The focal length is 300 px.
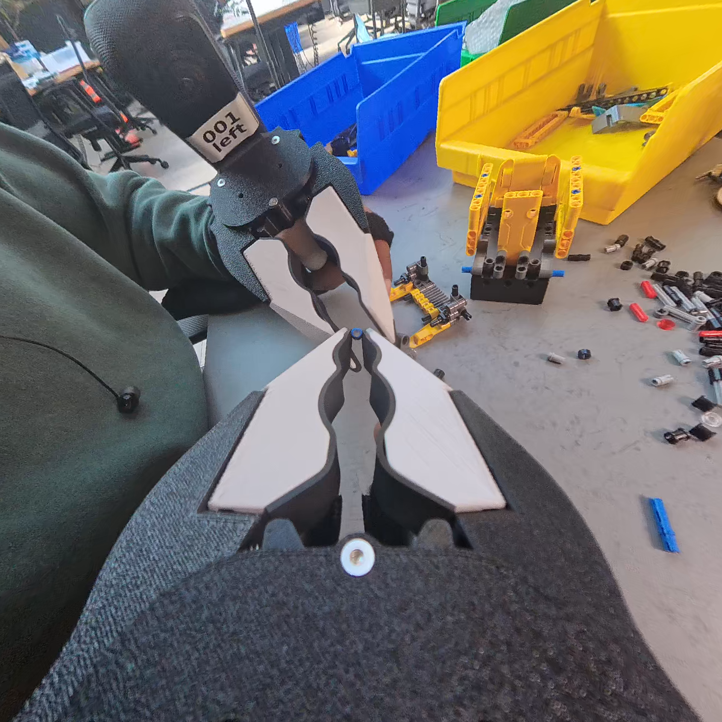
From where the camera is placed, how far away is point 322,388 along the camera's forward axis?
0.314 ft

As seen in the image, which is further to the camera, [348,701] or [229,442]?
[229,442]

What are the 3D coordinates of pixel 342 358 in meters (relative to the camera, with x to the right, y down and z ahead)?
(-0.007, -0.001, 0.117)

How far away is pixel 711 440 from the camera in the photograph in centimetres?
16.9

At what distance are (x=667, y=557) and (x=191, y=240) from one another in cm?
42.0

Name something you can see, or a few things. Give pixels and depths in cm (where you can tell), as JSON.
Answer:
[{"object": "blue bin", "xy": [390, 97], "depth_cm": 36.9}, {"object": "small yellow-grey assembly", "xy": [430, 304], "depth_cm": 26.8}, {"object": "blue pin", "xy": [356, 333]}, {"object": "yellow model", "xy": [519, 222], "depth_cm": 21.7}]

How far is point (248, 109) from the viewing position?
173mm

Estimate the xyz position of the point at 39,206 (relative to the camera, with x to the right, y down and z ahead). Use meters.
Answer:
(-0.269, -0.129, 0.254)

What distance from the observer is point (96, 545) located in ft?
0.52

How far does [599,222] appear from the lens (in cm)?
28.0

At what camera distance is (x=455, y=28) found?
1.437 ft

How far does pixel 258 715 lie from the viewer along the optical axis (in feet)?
0.12

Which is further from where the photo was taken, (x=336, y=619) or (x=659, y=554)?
(x=659, y=554)

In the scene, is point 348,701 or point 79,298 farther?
point 79,298

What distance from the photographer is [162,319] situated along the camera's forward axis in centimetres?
28.5

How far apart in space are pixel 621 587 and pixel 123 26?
12.49 inches

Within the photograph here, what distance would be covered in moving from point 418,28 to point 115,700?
12.176ft

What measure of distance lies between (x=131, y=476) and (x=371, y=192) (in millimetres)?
414
